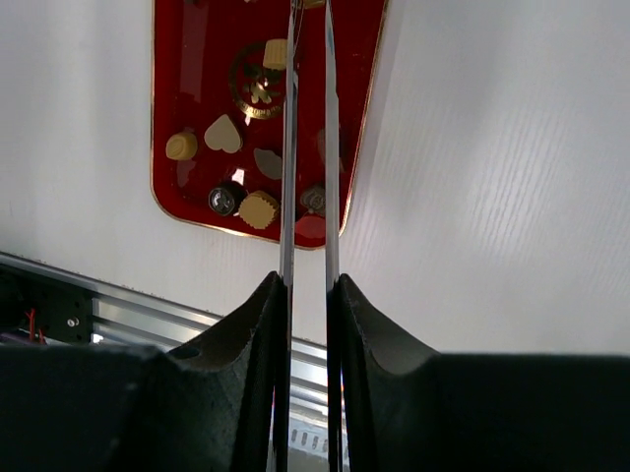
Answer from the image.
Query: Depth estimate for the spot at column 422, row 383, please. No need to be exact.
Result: 3 cm
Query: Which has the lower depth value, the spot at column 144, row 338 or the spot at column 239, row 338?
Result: The spot at column 239, row 338
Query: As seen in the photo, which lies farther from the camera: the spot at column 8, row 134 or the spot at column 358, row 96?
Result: The spot at column 8, row 134
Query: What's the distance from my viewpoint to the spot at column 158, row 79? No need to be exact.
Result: 29 cm
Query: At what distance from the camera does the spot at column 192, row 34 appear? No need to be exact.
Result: 29 cm
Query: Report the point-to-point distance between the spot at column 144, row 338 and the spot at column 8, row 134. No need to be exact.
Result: 23 cm
